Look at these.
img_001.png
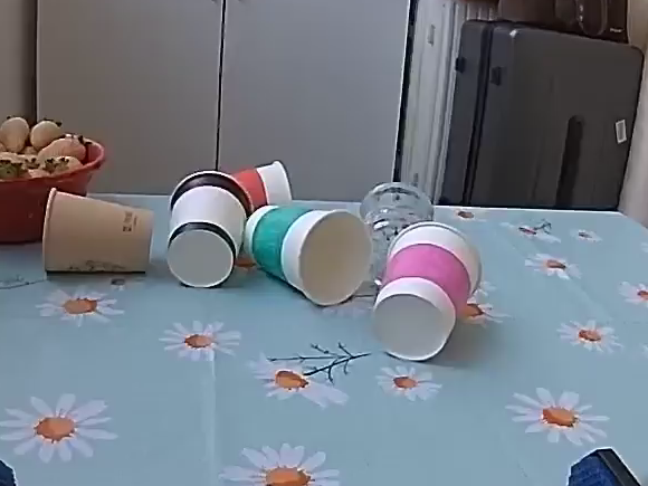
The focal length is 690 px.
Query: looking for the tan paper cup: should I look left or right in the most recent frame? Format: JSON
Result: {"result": "left"}
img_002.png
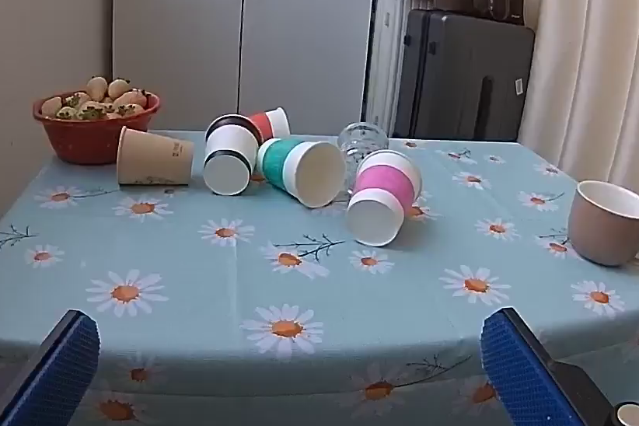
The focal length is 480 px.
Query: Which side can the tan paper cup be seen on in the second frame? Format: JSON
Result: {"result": "left"}
